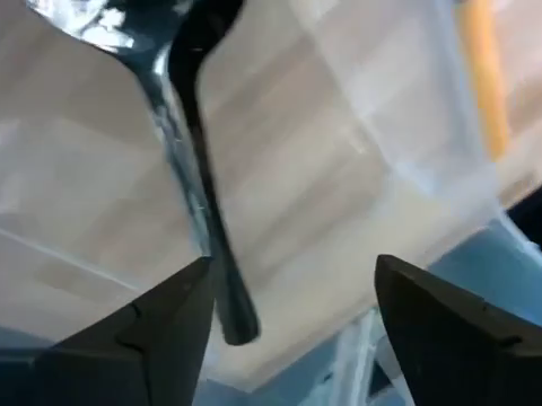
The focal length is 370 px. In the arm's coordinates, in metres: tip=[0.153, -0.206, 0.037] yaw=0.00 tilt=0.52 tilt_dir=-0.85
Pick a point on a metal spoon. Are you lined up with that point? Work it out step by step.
Metal spoon: pixel (159, 34)
Going straight down, the gripper lands at: (247, 180)
Gap right in the image ≈ -0.023 m
Gap up in the image ≈ 0.057 m
Image right, in the arm's axes = (cos(yaw), sin(yaw)) = (cos(0.00), sin(0.00)) = (1.000, 0.000)
Image up, in the arm's axes = (-sin(yaw), cos(yaw)) = (0.000, 1.000)
Move = gap right × image right + gap up × image up = -0.023 × (1.000, 0.000) + 0.057 × (0.000, 1.000) = (-0.023, 0.057) m
Target = tip + move = (0.153, -0.206) + (-0.023, 0.057) = (0.130, -0.149) m
Length of the move = √((-0.023)² + 0.057²) = 0.061 m
Lined up (within 0.02 m)? 0.061 ≥ 0.02, so no
